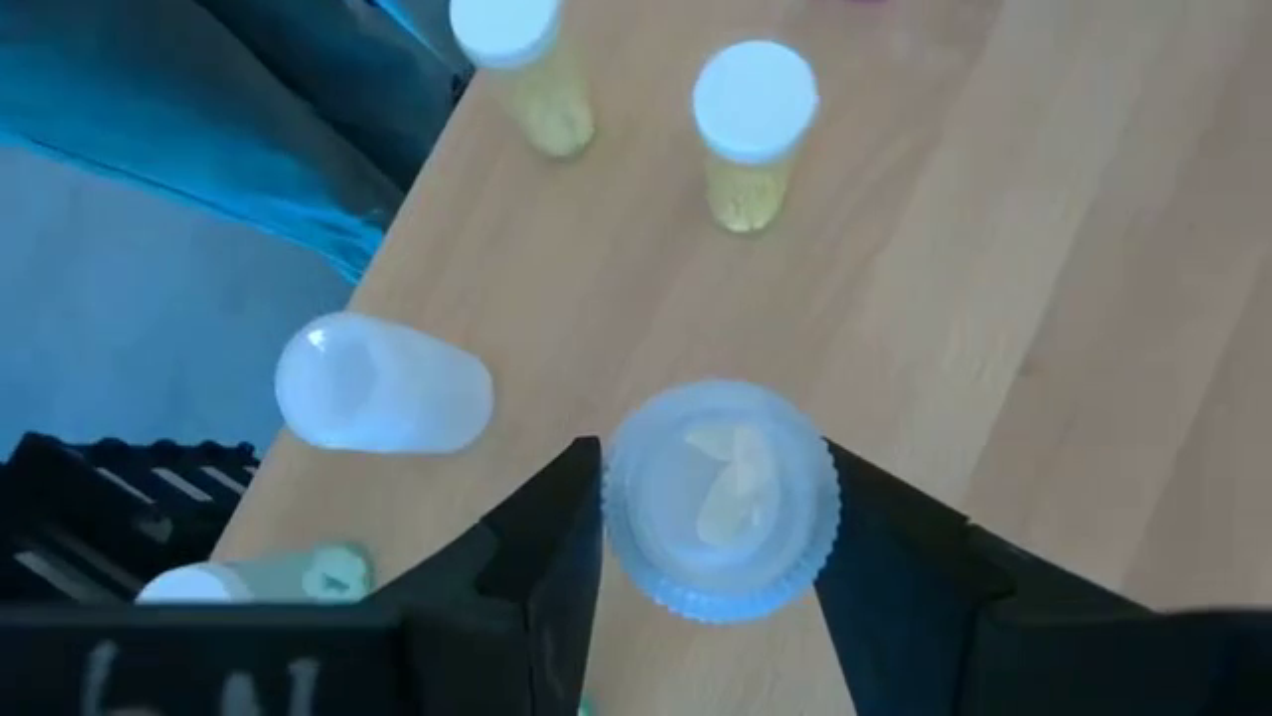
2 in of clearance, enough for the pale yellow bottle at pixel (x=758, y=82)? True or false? True.
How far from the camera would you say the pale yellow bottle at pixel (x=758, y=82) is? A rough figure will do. It's about 14 cm away.
